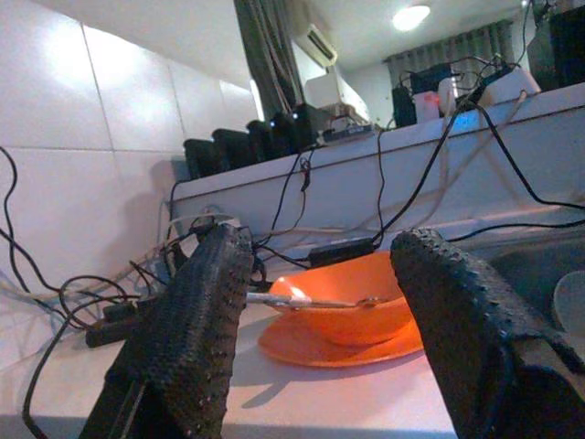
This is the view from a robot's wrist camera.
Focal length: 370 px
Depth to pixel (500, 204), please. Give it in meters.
Around 0.671 m
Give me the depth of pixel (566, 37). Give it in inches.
Around 26.7 in
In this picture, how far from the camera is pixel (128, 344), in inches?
Around 2.6 in
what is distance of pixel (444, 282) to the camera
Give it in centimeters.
Around 7.7 cm
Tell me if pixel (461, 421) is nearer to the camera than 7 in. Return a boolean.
True
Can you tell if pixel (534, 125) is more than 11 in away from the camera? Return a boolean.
True
